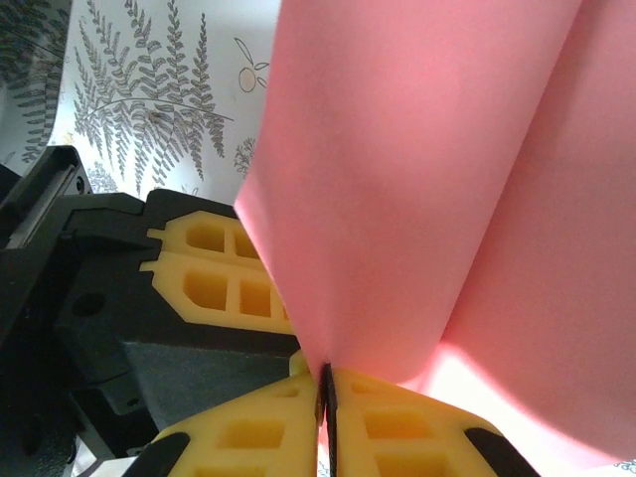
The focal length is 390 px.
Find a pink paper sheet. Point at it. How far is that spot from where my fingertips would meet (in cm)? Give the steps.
Where the fingertips would meet: at (325, 386), depth ≈ 9.3 cm
Pink paper sheet: at (400, 109), depth ≈ 8.0 cm
Forward = object depth - fingertip depth = 8.0 - 9.3 = -1.3 cm
Right of the fingertips ≈ 1.5 cm
Down from the fingertips ≈ -6.2 cm
Straight-line distance = √(forward² + right² + down²) = √((-1.3)² + 1.5² + (-6.2)²) = 6.5 cm
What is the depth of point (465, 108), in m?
0.079
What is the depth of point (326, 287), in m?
0.085
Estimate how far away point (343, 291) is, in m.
0.089
